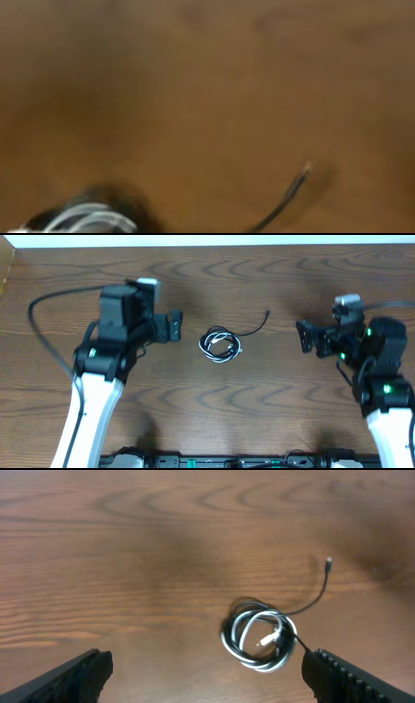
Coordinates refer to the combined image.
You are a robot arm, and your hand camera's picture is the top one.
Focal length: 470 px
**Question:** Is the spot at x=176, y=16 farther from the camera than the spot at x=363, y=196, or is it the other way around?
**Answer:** The spot at x=176, y=16.

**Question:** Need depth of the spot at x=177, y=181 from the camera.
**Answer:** 42.7 centimeters.

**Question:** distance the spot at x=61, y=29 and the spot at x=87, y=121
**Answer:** 16.1 centimeters.

